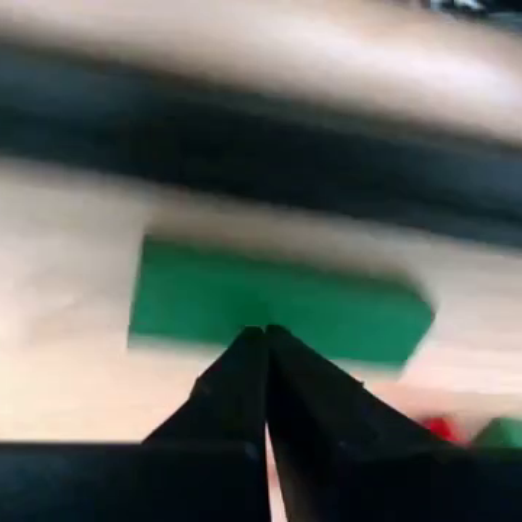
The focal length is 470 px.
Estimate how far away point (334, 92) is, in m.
0.10
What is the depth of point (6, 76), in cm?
7.3
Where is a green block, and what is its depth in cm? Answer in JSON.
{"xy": [210, 290], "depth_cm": 11.1}
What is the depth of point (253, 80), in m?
0.09
